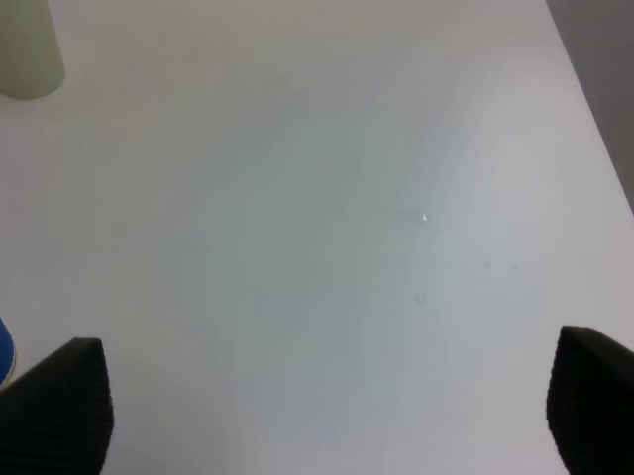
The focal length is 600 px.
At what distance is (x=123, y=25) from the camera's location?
0.536 metres

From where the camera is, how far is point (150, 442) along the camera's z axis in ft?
1.064

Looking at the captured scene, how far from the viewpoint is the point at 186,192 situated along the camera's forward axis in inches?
16.95

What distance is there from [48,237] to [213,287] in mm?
113

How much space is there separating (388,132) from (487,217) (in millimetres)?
108

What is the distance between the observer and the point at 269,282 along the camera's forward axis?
39.3 centimetres

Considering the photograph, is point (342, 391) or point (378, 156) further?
point (378, 156)

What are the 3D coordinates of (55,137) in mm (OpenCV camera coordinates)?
(-193, -75, 448)

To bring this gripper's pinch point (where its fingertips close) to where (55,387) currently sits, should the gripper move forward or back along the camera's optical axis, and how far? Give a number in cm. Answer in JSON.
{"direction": "back", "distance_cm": 2.4}

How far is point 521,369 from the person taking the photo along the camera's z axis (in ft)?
1.235

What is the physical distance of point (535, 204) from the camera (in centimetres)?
46.4

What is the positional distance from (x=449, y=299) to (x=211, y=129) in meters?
0.223

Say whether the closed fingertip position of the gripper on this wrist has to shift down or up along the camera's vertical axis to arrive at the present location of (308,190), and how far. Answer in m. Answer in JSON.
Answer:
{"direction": "up", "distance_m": 0.065}

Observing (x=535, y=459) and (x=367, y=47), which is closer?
(x=535, y=459)

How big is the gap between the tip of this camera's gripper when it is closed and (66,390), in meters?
0.049

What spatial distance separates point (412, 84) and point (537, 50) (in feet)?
0.479

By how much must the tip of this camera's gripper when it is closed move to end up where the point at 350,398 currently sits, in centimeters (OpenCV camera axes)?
(1.6, 6.3, 23.2)

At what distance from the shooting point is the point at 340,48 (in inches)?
21.77

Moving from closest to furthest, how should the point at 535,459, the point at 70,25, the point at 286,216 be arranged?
the point at 535,459 < the point at 286,216 < the point at 70,25

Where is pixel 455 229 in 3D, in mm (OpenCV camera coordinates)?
(99, -7, 440)

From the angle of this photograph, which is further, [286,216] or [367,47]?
[367,47]

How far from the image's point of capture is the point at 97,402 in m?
0.112

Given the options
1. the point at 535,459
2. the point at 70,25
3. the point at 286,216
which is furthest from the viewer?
the point at 70,25

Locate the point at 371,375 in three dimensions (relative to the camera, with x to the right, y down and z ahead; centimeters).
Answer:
(3.2, 8.2, 36.2)

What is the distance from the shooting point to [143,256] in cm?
39.4

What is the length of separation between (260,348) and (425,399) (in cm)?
10.2

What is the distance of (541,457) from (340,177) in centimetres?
23.2
